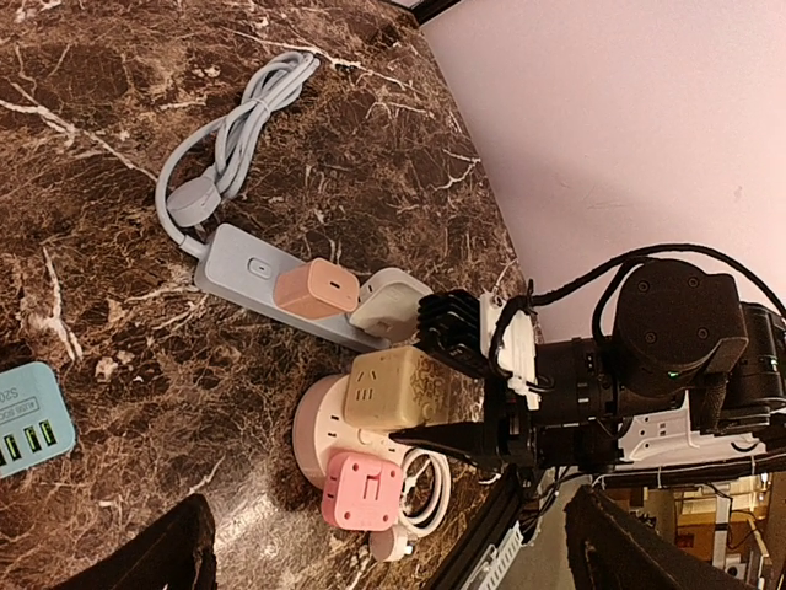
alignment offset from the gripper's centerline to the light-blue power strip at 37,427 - Left by 17.5 centimeters, down by 3.5 centimeters
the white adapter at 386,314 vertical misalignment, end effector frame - Down by 5.6 centimeters
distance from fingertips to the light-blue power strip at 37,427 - 18.6 centimeters
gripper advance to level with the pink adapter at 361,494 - 13.6 centimeters
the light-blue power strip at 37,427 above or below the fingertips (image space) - Above
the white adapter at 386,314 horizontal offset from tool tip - Left by 0.1 centimeters
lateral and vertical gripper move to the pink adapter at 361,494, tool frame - Left by 1.8 centimeters, down by 15.8 centimeters
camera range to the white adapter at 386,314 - 32.2 centimeters
